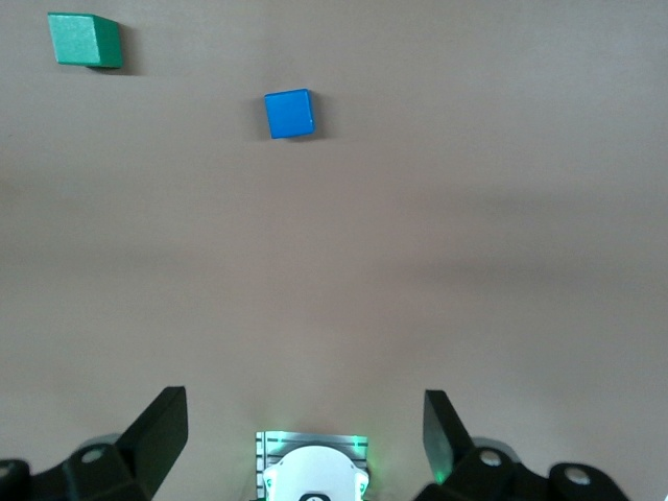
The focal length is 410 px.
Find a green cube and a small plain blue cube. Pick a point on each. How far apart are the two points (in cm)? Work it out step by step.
Green cube: at (86, 40), depth ≈ 43.2 cm
Small plain blue cube: at (289, 113), depth ≈ 46.2 cm
Offset across the image ≈ 22.8 cm
Depth offset = 46.2 - 43.2 = 3.0 cm
Straight-line distance = √(offset across the image² + depth offset²) = √(22.8² + 3.0²) = 23.0 cm
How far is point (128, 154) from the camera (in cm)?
52.6
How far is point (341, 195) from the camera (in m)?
0.543
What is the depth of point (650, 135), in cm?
51.1
